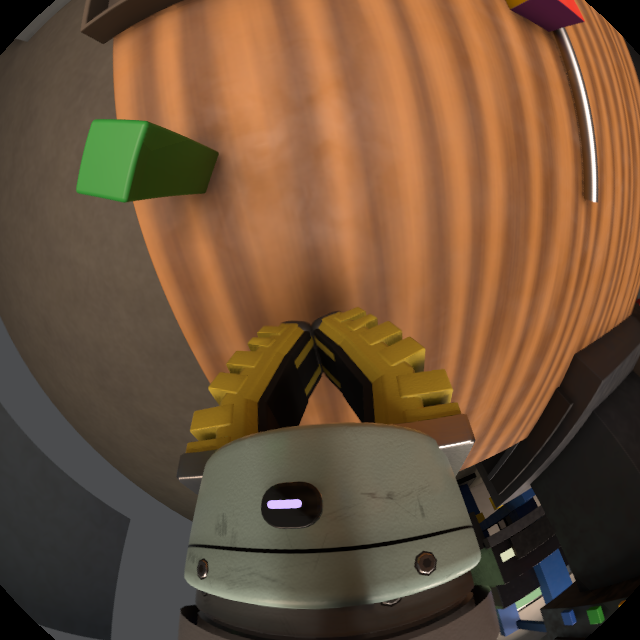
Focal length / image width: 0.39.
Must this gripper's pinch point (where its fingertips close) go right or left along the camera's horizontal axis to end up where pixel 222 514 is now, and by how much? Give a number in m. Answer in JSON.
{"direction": "left", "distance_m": 0.016}

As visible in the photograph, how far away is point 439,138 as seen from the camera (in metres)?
0.131

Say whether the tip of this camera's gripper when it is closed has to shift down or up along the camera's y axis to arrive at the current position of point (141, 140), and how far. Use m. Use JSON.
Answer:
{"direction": "up", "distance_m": 0.075}

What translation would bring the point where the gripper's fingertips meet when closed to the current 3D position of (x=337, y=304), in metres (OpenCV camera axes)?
(0.014, -0.028, 0.071)

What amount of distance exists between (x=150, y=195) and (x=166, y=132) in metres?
0.026

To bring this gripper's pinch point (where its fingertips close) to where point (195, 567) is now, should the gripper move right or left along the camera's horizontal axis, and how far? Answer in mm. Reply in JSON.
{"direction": "left", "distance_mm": 21}

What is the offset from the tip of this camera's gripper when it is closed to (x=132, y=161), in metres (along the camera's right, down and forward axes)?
(-0.061, -0.069, -0.063)

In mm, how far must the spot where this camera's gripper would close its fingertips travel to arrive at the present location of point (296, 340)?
17

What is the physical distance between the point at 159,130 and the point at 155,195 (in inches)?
1.14

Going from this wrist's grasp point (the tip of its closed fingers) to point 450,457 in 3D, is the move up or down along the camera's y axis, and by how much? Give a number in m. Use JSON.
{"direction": "down", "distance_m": 0.018}

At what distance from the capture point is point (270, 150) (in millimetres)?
131

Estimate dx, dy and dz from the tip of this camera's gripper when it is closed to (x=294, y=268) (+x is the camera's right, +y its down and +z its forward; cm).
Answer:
(-1.7, -5.2, 5.4)

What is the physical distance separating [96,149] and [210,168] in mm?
85

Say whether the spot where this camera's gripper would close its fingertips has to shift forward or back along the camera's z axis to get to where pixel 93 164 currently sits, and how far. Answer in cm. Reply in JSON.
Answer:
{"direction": "back", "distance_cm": 6.7}

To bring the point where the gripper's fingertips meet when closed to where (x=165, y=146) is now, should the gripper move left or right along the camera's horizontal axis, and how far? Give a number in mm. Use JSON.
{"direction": "left", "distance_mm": 59}

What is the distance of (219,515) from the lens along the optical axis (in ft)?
0.103

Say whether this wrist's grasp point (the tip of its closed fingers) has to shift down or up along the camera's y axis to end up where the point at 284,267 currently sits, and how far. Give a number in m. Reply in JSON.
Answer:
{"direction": "up", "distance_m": 0.053}

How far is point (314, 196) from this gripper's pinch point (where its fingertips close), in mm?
101

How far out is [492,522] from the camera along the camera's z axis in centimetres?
158.1

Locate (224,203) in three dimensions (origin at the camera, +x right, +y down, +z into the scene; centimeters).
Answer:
(-6.3, -7.7, 14.4)
